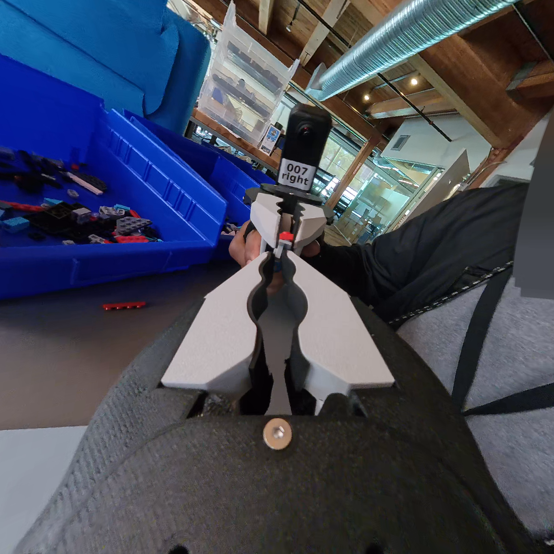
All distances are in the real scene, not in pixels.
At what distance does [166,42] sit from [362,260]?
19.62 inches

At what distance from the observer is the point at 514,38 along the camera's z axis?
9.044 ft

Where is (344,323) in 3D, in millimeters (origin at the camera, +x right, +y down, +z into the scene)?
(24, 17, 82)

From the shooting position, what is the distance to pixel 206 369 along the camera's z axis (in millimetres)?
68

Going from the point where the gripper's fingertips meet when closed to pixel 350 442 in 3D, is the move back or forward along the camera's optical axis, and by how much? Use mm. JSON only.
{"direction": "back", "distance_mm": 103}

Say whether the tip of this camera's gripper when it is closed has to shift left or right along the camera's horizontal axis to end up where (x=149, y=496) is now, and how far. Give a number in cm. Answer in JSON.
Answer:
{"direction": "left", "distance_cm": 2.3}

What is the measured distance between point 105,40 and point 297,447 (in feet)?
1.86

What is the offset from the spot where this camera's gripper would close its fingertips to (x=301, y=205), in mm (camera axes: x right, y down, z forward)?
(23, -52, 70)

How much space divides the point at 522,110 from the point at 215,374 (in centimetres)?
517.9

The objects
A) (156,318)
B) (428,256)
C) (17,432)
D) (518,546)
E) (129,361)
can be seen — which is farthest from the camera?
(428,256)

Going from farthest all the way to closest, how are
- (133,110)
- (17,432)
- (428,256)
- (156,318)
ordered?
(133,110) > (428,256) > (156,318) > (17,432)

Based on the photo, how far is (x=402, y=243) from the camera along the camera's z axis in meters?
0.42

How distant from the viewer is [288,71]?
4.519 ft

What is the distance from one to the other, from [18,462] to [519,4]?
11.786ft

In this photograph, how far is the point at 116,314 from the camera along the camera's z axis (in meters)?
0.20

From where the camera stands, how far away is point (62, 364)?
0.500 feet

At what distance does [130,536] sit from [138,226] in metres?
0.31

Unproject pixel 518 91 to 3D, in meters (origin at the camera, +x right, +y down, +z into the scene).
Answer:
(3.157, -2.430, 3.037)

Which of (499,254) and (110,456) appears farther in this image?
(499,254)

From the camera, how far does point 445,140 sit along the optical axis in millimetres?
4467

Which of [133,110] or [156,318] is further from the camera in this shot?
[133,110]

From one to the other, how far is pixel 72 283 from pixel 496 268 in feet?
1.37

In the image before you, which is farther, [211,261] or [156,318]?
[211,261]

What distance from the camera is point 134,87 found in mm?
393

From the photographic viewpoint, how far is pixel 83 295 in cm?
19.9

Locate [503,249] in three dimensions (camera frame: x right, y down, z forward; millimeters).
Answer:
(270, -33, 277)

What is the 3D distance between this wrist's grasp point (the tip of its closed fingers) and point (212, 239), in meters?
0.15
